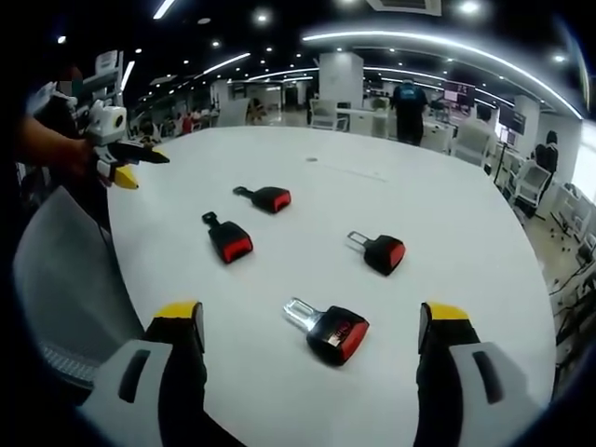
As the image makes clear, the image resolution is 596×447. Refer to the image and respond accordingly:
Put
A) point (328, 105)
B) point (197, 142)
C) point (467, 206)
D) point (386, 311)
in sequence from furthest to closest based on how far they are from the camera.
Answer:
point (328, 105)
point (197, 142)
point (467, 206)
point (386, 311)

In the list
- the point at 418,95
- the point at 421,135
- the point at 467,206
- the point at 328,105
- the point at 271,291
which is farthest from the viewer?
the point at 328,105

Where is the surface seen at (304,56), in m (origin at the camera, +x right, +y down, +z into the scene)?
(0.010, -4.835, 4.292)

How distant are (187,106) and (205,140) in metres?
5.482

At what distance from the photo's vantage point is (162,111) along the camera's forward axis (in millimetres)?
4196

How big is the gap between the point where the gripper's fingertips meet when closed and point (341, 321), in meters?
0.064

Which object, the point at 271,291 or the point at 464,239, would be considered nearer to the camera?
the point at 271,291

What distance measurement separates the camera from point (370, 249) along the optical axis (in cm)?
26.1

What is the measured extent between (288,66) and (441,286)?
6590 millimetres

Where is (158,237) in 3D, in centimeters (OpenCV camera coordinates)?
(-29.3, 3.2, 32.0)

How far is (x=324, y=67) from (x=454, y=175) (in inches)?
203.47

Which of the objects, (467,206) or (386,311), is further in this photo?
(467,206)

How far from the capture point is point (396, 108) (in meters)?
2.155

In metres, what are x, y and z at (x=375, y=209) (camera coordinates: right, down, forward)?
(0.148, -0.023, 0.386)

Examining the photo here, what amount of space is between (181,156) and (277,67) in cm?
594.9

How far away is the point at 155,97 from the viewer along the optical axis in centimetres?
383.3

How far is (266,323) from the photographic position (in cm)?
19.6

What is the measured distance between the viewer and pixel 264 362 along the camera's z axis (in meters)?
0.157

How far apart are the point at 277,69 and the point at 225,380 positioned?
268.63 inches

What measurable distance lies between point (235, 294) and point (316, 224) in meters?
0.185

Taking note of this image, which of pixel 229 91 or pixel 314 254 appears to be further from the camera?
pixel 229 91

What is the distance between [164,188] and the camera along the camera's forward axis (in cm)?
52.4

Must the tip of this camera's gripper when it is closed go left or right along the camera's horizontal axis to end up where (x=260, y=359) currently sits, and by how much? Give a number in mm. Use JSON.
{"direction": "left", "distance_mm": 48}

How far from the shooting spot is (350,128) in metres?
2.788

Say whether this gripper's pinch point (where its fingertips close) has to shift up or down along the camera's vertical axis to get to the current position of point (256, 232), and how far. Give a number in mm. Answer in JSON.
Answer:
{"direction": "up", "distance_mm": 42}

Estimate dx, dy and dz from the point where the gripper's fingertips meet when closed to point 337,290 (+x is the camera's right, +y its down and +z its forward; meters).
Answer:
(0.038, 0.024, 0.108)

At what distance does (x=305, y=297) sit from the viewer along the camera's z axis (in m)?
0.226
